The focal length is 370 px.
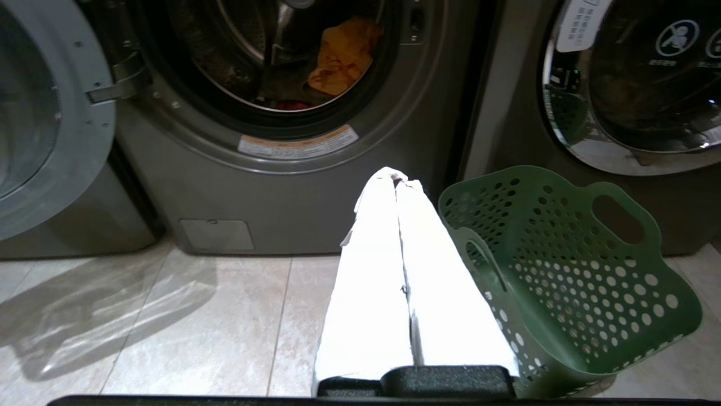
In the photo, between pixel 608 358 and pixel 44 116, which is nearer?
pixel 44 116

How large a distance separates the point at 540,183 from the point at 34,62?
0.837 m

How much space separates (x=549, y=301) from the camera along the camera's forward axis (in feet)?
2.574

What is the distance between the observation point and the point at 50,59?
0.492 m

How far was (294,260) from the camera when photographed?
3.020 ft

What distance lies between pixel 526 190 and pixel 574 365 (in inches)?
14.29

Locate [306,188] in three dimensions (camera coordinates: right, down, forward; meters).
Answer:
(-0.114, -0.041, 0.762)

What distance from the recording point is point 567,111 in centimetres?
62.2

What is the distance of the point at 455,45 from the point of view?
58.6 cm

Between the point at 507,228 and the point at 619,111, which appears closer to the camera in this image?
the point at 619,111

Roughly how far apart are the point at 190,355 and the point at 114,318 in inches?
8.57

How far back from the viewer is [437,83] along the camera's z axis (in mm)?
621

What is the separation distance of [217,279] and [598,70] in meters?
0.876

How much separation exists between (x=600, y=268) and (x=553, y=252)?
3.96 inches

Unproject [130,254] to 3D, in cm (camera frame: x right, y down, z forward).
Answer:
(-59.1, 11.8, 93.4)

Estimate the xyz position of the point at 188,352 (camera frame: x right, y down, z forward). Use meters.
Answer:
(-0.358, 0.299, 0.756)

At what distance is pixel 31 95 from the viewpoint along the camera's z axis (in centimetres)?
50.2

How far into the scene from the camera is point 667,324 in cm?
54.4

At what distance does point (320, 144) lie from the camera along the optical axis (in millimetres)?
721

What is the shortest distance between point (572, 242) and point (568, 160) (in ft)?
0.518

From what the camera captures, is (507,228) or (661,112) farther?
(507,228)
